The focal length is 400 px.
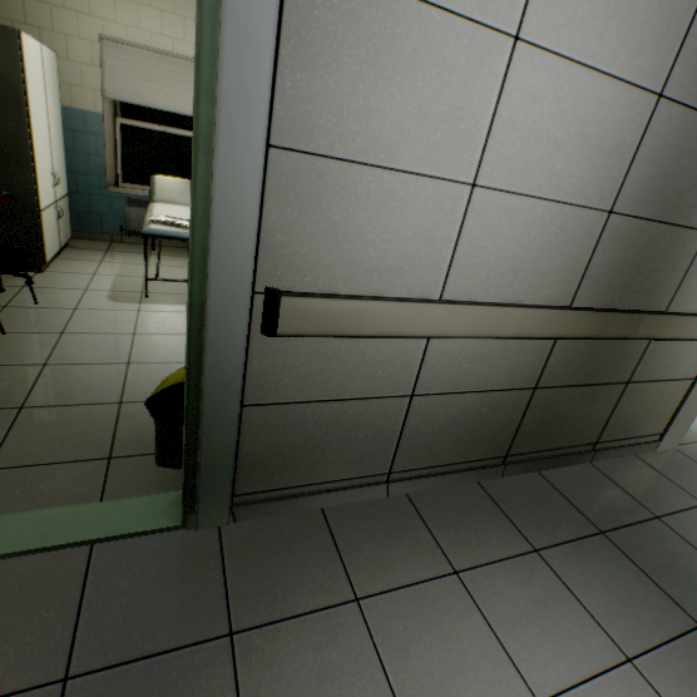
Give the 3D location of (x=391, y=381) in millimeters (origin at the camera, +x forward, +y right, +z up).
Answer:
(1879, 201, -151)

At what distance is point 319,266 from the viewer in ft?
4.85

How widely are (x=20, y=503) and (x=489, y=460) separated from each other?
2.39 metres

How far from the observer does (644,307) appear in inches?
91.6

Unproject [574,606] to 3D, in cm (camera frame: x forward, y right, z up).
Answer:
(186, 101, -115)

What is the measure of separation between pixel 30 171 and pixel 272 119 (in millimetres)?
3809

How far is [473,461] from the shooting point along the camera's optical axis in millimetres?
2407

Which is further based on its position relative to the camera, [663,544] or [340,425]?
[663,544]

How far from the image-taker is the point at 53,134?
4135mm

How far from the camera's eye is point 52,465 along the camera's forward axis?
1987 mm

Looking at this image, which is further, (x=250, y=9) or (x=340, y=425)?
(x=340, y=425)

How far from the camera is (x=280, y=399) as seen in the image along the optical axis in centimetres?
170

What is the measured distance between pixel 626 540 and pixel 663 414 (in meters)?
1.22

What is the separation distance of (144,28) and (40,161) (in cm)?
225

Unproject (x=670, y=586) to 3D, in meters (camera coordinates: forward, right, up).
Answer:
(2.06, 1.59, -1.17)

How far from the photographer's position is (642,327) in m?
2.33

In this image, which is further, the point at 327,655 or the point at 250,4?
the point at 327,655

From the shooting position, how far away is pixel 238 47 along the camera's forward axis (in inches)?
41.7

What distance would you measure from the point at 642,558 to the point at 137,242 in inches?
248

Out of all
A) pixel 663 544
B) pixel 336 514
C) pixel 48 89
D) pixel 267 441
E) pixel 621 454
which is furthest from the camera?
pixel 48 89

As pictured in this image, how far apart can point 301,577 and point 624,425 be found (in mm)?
2459

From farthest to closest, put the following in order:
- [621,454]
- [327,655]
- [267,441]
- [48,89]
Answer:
[48,89] → [621,454] → [267,441] → [327,655]

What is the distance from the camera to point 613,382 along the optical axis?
2.57 m
